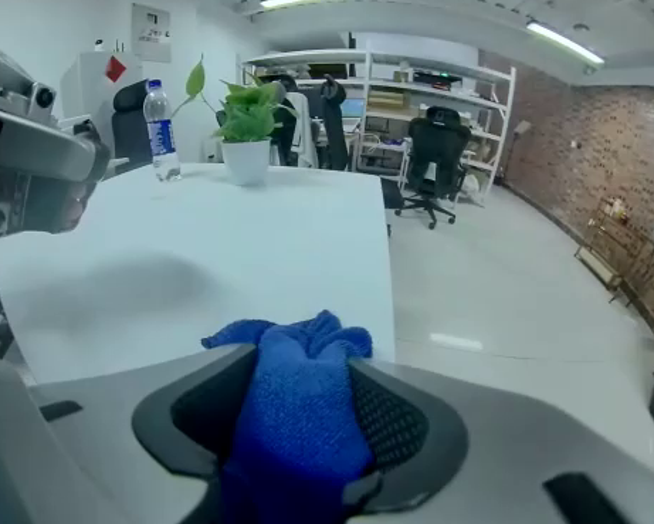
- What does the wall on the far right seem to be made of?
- It seems to be made of brick.
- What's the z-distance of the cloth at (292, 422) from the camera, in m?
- The depth is 0.08 meters.
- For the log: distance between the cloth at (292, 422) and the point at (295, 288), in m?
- Looks like 0.11 meters.
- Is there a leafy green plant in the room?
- Yes, there is.
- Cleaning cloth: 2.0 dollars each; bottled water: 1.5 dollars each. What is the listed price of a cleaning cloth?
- 2.0 dollars each
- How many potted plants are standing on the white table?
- Just one.
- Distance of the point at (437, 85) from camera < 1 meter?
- no
